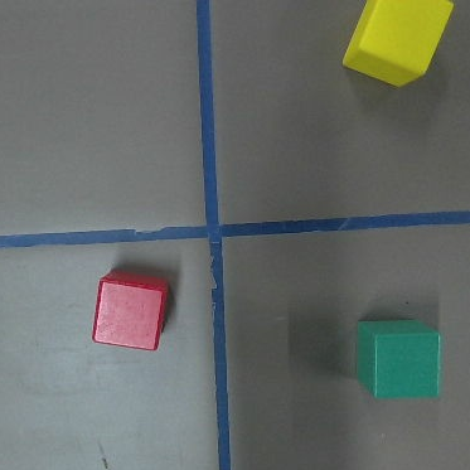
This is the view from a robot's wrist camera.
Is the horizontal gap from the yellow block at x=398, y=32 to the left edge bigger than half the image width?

Yes

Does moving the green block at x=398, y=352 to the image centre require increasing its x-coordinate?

No

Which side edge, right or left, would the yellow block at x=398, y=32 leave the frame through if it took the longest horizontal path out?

Left

